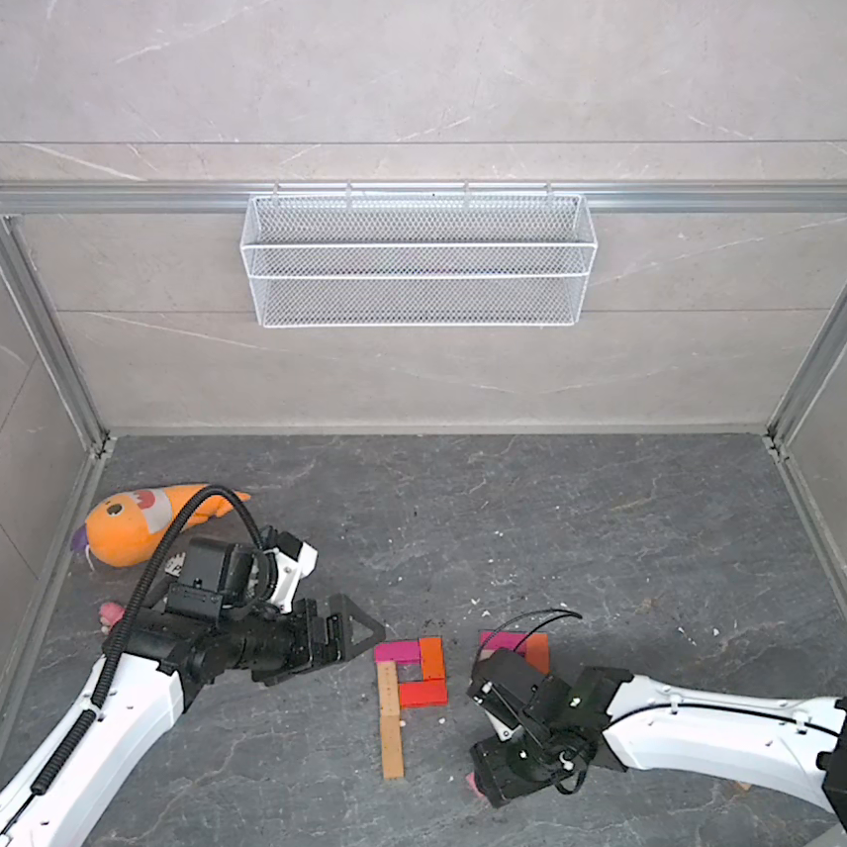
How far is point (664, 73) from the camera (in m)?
0.83
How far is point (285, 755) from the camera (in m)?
0.89
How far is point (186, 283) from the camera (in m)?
1.04
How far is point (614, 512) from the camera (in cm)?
112.6
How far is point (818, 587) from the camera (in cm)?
104.7
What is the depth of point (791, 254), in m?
1.02
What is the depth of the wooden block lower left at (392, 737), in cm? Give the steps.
Physical size: about 10.1 cm
Endpoints: (392, 694), (392, 780)
Size in pixels = 780 - 694 = 86 px
Focal length: about 720 px
Distance = focal length * physical size / size in pixels = 720 * 10.1 / 86 = 84.6 cm
